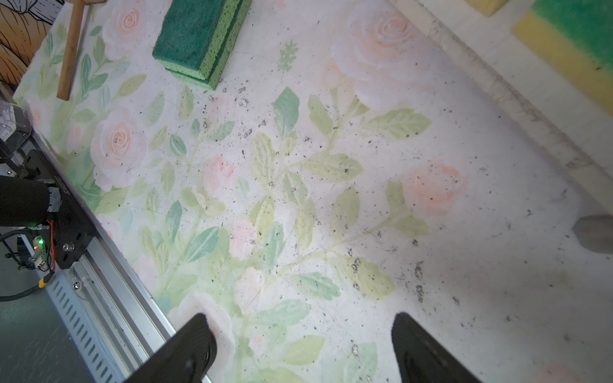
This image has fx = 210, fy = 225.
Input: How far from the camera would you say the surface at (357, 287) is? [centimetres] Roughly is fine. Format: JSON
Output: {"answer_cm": 20}
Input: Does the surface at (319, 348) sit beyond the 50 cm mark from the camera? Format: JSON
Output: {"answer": false}
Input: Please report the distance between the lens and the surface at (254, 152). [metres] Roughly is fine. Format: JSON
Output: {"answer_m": 0.24}
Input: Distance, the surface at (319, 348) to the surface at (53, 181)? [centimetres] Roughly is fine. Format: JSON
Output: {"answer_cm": 44}
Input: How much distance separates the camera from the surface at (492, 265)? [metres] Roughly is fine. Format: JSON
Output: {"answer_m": 0.17}
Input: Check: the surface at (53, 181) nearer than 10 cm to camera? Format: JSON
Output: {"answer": false}
